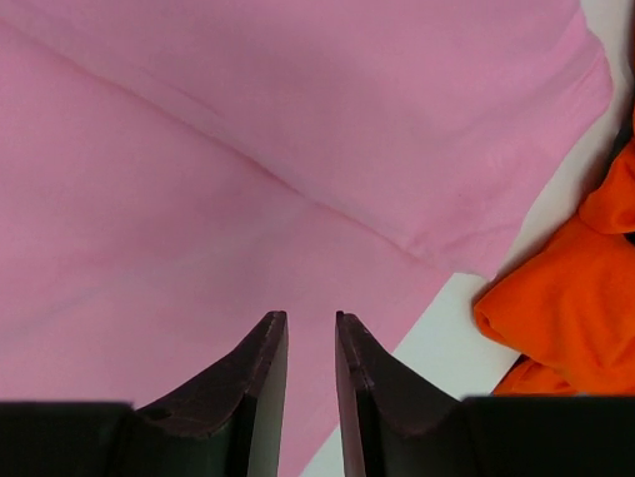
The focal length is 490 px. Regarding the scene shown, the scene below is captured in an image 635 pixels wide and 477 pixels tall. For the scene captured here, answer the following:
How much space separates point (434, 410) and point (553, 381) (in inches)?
13.52

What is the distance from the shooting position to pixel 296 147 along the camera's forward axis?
21.0 cm

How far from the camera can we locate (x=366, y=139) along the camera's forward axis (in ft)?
0.73

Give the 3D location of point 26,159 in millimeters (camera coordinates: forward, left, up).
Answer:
(165, 99, 27)

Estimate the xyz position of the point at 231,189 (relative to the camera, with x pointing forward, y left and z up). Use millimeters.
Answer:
(205, 36, 20)

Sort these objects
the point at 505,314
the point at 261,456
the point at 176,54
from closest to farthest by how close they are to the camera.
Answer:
1. the point at 261,456
2. the point at 176,54
3. the point at 505,314

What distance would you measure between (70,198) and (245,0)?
9.4 cm

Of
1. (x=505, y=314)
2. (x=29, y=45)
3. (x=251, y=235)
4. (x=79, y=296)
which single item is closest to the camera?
(x=29, y=45)

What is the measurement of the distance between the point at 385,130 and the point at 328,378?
0.15 metres

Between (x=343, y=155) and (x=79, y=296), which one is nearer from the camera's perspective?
(x=79, y=296)

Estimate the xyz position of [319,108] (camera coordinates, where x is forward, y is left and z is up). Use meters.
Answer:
(0.206, -0.001, 0.054)

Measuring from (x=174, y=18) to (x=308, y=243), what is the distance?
11.2 cm

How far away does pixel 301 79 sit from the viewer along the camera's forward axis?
0.20 m

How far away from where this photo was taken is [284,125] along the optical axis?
0.664 feet

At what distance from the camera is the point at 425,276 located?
0.936ft

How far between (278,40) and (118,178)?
0.08m

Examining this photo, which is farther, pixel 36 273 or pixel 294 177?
pixel 294 177

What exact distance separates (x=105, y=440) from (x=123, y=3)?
15.8 centimetres

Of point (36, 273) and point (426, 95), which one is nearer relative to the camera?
point (36, 273)

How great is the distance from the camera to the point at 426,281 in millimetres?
288

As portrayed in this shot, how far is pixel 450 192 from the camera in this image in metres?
0.26

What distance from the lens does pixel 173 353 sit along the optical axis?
0.23 metres

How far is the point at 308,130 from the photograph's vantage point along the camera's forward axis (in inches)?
8.22
